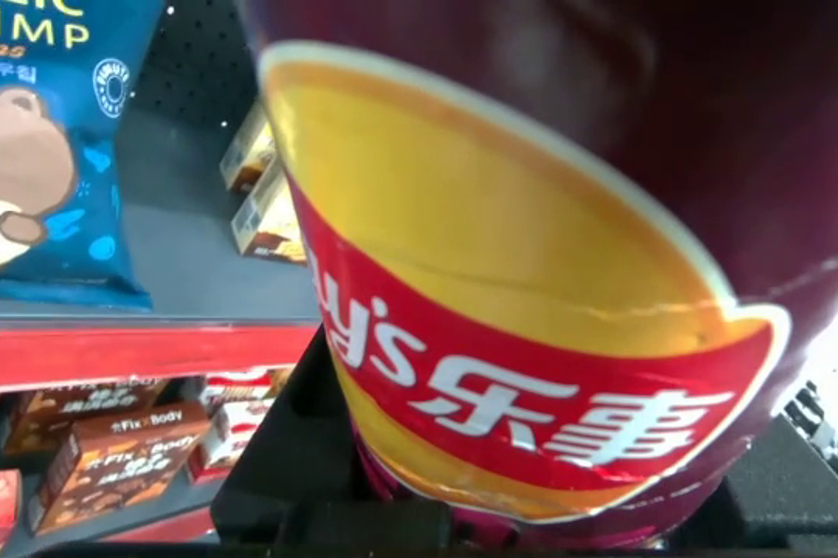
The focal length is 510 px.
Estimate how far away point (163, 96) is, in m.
0.50
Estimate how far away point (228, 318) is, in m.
0.39
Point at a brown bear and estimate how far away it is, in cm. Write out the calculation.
Position in the image: (27, 169)
Edges: (26, 90), (26, 250)
Span in pixels = 250 - 90 = 160 px
Physical span: about 8.2 cm
Distance from the camera = focal length * physical span / span in pixels = 510 * 8.2 / 160 = 26.1 cm
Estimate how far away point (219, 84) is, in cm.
51.3
